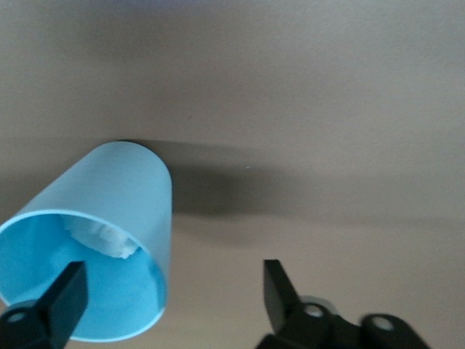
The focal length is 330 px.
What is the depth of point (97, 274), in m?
0.177
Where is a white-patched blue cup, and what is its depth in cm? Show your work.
Position in the image: (114, 195)
Edge pixels: (46, 187), (157, 320)
Apparent size = sqrt((157 - 46)^2 + (320 - 187)^2) = 173 px
Physical size: about 7.4 cm
Depth = focal length * physical size / apparent size = 330 * 7.4 / 173 = 14.1 cm
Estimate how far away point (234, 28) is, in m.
0.161
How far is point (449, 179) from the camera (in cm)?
19.0
